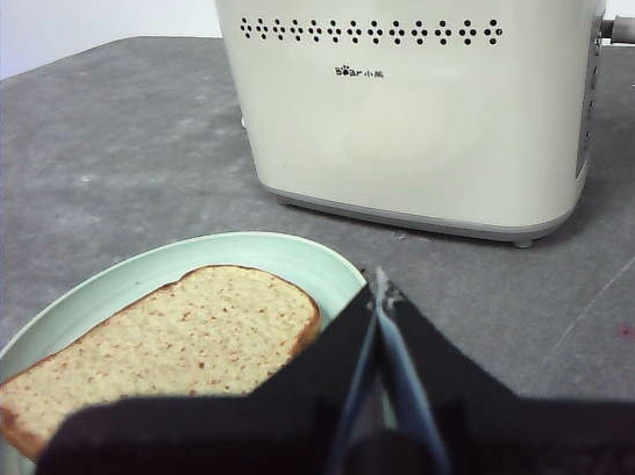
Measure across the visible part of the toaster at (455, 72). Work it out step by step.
Actual span ≈ 23.2 cm
Edge pixels: (226, 46), (593, 89)
Span in pixels = √((593 - 226)² + (89 - 46)²) = 370 px
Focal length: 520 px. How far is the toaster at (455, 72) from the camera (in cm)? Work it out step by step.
Depth = focal length × actual span / span in pixels = 520 × 23.2 / 370 = 32.6 cm
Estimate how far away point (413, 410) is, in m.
0.085
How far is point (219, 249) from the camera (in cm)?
35.1
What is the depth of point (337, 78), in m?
0.321
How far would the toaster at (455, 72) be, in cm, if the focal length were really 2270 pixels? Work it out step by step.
Depth = focal length × actual span / span in pixels = 2270 × 23.2 / 370 = 142.3 cm
